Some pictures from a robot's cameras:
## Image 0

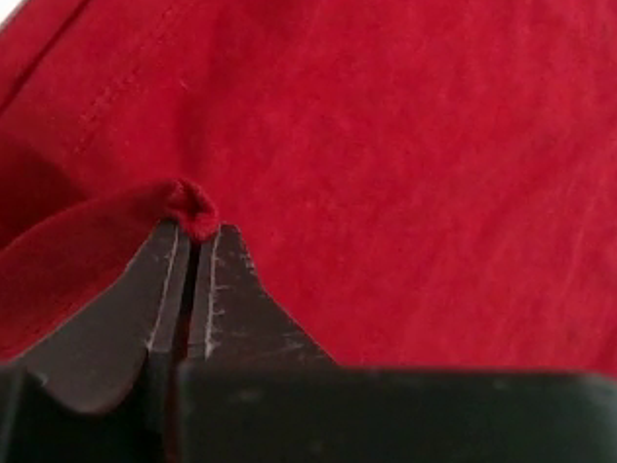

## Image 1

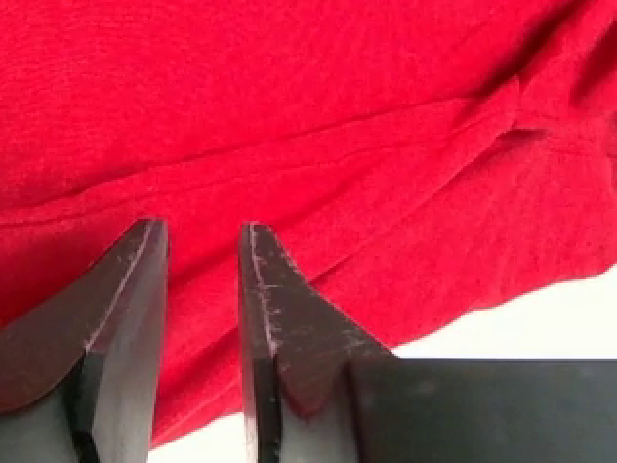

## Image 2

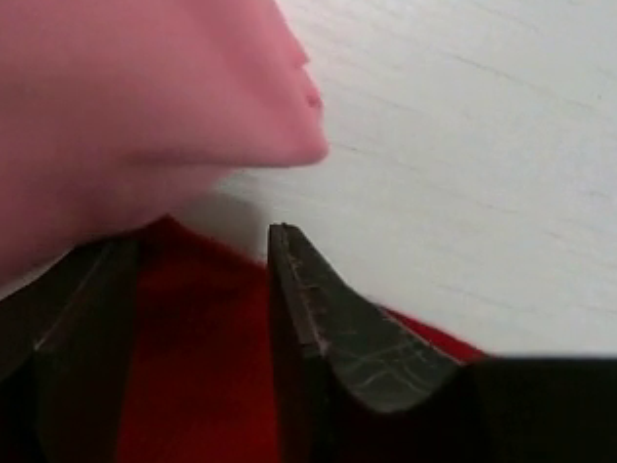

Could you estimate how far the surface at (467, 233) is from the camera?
17.6 centimeters

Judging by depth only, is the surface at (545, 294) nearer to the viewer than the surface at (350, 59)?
nope

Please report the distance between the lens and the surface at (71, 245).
13.5 centimeters

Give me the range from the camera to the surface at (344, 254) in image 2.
17.0 centimeters

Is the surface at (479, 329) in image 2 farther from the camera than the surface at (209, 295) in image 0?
yep

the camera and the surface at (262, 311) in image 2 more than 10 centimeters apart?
yep

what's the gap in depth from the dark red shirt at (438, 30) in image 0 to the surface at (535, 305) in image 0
13.4 centimeters

